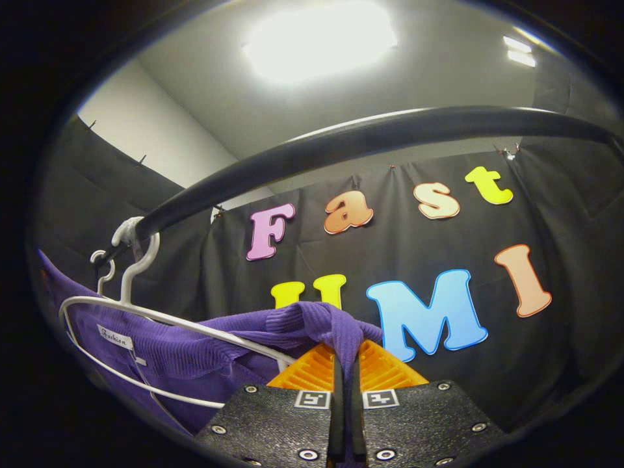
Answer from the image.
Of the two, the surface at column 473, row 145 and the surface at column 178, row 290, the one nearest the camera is the surface at column 178, row 290.
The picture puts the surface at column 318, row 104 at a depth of 1.721 metres.
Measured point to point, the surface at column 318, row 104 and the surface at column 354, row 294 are 2.006 metres apart.
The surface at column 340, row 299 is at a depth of 0.672 metres.
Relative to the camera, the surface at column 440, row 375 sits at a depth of 0.351 metres.
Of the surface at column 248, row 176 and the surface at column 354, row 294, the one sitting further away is the surface at column 354, row 294.
